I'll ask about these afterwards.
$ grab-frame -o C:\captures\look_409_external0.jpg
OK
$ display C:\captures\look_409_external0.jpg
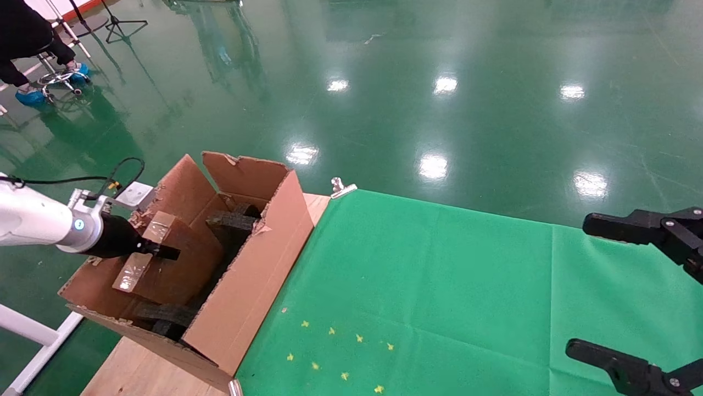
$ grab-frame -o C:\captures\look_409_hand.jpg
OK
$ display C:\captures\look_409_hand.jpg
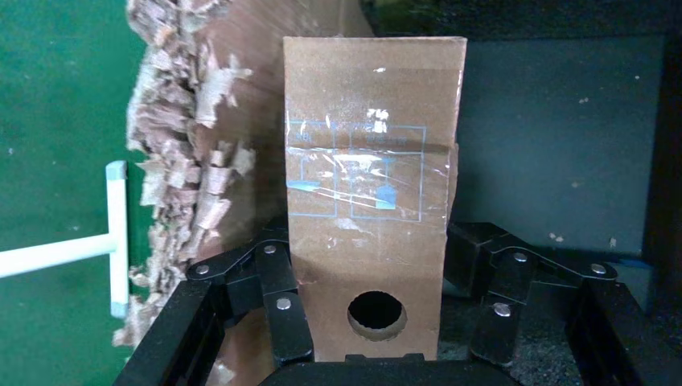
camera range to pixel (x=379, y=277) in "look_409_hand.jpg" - 5 in.
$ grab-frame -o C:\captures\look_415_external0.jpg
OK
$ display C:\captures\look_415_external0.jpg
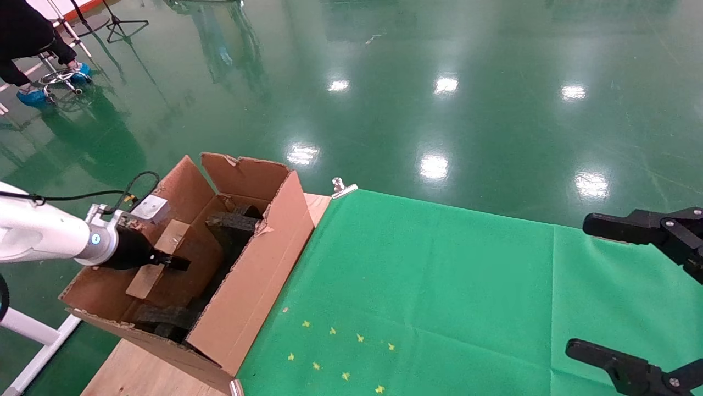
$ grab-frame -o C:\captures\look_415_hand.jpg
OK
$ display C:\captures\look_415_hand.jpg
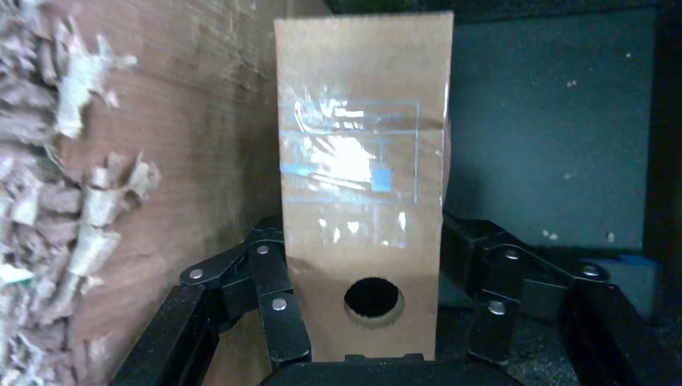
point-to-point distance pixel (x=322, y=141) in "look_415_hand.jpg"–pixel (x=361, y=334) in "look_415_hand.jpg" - 3 in.
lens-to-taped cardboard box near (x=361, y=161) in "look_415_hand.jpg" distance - 5 in.
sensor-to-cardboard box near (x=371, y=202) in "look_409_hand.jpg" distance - 5 in.
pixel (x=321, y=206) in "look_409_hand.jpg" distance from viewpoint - 5 in.
